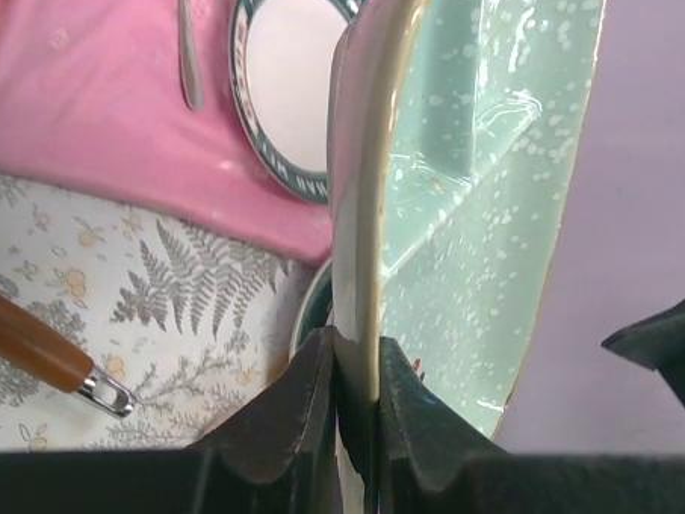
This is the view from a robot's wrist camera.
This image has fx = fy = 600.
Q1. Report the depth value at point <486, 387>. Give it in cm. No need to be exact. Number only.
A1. 25

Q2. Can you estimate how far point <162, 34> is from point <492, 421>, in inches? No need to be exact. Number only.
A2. 12

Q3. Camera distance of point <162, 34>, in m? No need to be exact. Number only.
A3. 0.39

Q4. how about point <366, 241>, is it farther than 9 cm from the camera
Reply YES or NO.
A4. YES.

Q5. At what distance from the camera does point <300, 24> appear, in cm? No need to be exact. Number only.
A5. 47

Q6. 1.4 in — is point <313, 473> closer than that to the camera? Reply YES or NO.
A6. NO.

